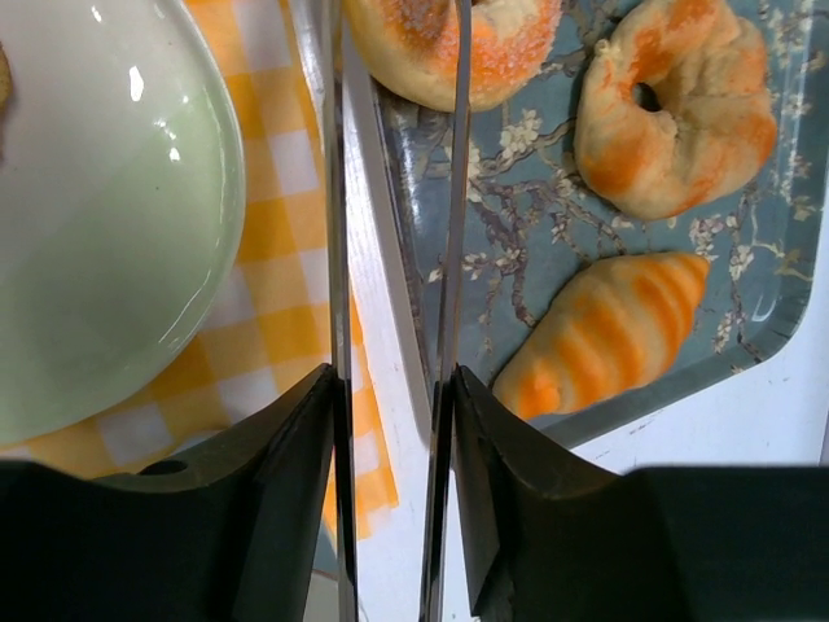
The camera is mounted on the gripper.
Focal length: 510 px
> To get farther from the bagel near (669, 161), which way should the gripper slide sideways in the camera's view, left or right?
left
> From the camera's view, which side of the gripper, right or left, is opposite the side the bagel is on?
left
